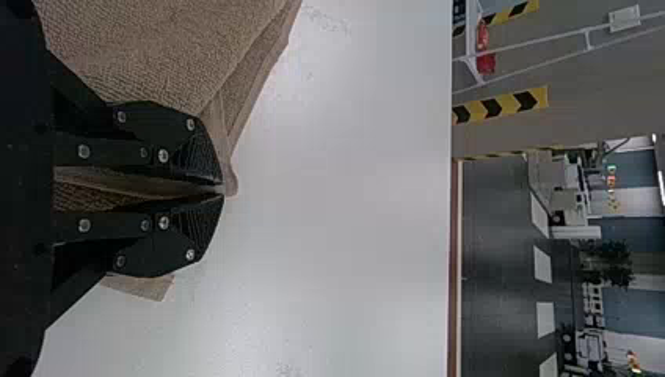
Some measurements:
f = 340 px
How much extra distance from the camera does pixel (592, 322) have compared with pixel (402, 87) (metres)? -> 10.86
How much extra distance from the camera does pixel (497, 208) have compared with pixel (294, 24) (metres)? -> 3.85
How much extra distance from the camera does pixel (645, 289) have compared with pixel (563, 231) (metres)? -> 3.07
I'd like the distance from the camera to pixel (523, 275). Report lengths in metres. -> 4.94
